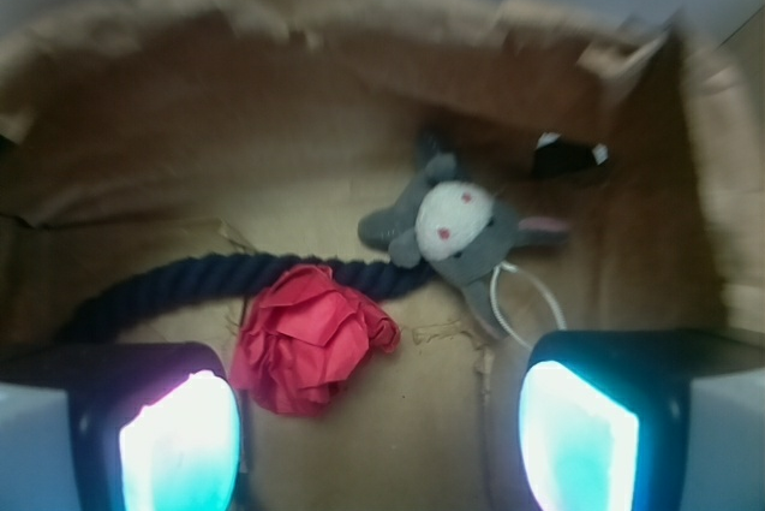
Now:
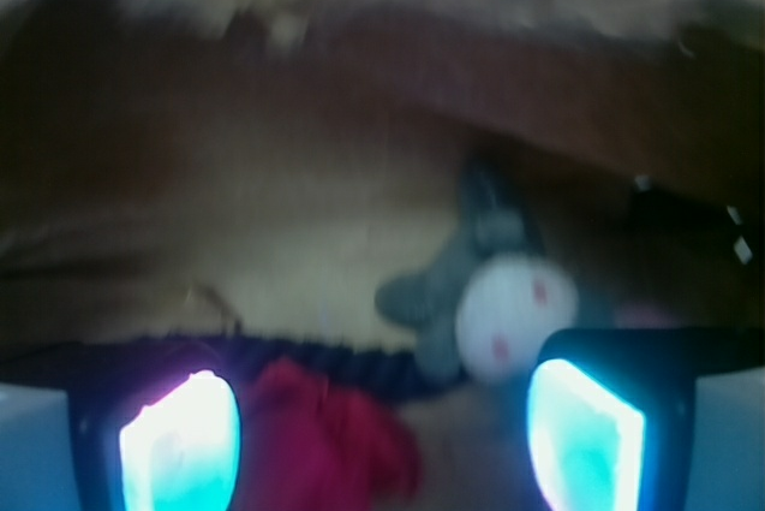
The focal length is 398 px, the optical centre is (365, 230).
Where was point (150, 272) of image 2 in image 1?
[185, 218]
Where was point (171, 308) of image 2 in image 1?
[203, 243]
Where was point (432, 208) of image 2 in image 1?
[396, 166]
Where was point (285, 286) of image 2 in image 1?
[290, 225]
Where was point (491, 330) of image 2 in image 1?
[437, 223]
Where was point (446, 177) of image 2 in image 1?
[405, 142]
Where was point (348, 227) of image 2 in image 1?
[336, 181]
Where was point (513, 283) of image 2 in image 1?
[449, 192]
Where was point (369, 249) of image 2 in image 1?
[351, 196]
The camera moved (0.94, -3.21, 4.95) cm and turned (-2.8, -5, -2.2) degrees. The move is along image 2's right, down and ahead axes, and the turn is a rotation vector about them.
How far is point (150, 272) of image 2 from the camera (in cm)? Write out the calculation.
In image 1: (185, 218)
Lens distortion: small
With the camera's turn undone = (185, 218) rotated by (2.8, 5, 2.2) degrees = (226, 193)
Disparity in y = 193 - 272 = -79 px
Pixels from centre = 193 - 230 = -37 px
Depth = (focal length * move down - pixels from centre * move ahead) / disparity = (398 * (-3.21) - (-37) * 4.95) / (-79) = (-1277.58 - (-183.15)) / (-79) = -1094.43 / (-79) = 13.9 cm
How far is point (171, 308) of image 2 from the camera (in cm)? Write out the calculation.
In image 1: (203, 243)
Lens distortion: small
With the camera's turn undone = (203, 243) rotated by (2.8, 5, 2.2) degrees = (242, 218)
Disparity in y = 218 - 308 = -90 px
Pixels from centre = 218 - 230 = -12 px
Depth = (focal length * move down - pixels from centre * move ahead) / disparity = (398 * (-3.21) - (-12) * 4.95) / (-90) = (-1277.58 - (-59.4)) / (-90) = -1218.18 / (-90) = 13.5 cm
